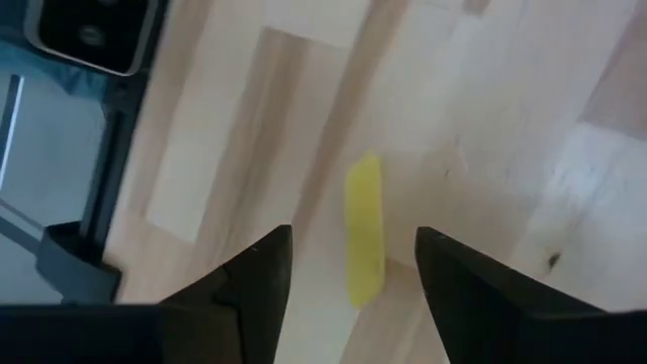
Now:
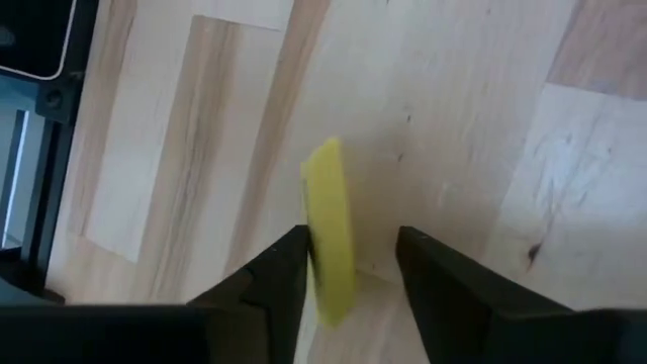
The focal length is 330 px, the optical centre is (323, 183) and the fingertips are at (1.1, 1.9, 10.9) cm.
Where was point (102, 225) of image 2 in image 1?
[162, 208]
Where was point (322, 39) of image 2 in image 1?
[385, 63]
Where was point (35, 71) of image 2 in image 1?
[112, 66]
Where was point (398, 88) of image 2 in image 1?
[448, 115]
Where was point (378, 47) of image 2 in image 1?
[434, 76]
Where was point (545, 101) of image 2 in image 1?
[574, 138]
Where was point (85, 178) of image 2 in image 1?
[147, 164]
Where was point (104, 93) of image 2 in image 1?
[171, 90]
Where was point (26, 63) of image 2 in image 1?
[103, 59]
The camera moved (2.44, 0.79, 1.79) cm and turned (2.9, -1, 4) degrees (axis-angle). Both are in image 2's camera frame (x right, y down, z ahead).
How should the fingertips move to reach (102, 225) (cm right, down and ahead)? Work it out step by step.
Same point in image 1: (162, 208)
Lens distortion: small
With the camera's turn undone = (162, 208) rotated by (-2.9, 1, -4) degrees = (171, 236)
Disparity in x = 171 - 102 = 69 px
Pixels from centre = 171 - 323 = -152 px
Depth = (focal length × move right - pixels from centre × move ahead) / disparity = (330 × 2.44 - (-152) × 1.79) / 69 = (805.2 - (-272.08)) / 69 = 1077.28 / 69 = 15.6 cm
Right of the camera = (x - centre x) × depth / focal length = (102 - 323) × 15.6 / 330 = -10.4 cm
Down from the camera = (y - centre y) × depth / focal length = (225 - 183) × 15.6 / 330 = 2.0 cm
Offset = (right, down, depth) - fingertips = (-10.4, 2.0, 15.6) - (1.1, 1.9, 10.9) = (-11.5, 0.1, 4.7) cm
Would the fingertips close on that exact spot? no
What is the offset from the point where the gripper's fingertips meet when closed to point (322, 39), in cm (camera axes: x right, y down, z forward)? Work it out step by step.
Same point in image 1: (385, 63)
Lens distortion: small
With the camera's turn undone = (385, 63) rotated by (-2.9, 1, -4) degrees = (382, 77)
Disparity in x = 382 - 322 = 60 px
Pixels from centre = 382 - 323 = 59 px
Depth = (focal length × move right - pixels from centre × move ahead) / disparity = (330 × 2.44 - 59 × 1.79) / 60 = (805.2 - 105.61) / 60 = 699.59 / 60 = 11.7 cm
Right of the camera = (x - centre x) × depth / focal length = (322 - 323) × 11.7 / 330 = 0.0 cm
Down from the camera = (y - centre y) × depth / focal length = (39 - 183) × 11.7 / 330 = -5.1 cm
Offset = (right, down, depth) - fingertips = (0.0, -5.1, 11.7) - (1.1, 1.9, 10.9) = (-1.1, -7.0, 0.8) cm
Would the fingertips close on that exact spot? no
